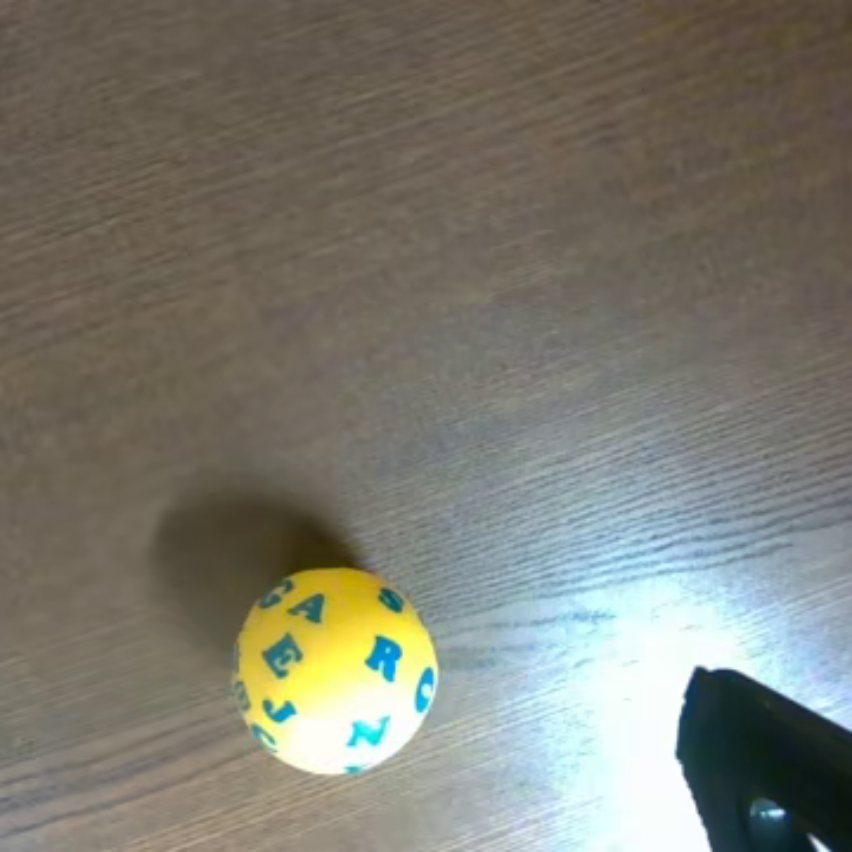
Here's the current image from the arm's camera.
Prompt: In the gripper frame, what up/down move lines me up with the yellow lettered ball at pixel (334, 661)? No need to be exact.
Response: Down: 3 inches.

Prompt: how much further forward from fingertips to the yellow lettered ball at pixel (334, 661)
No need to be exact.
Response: 4 inches.

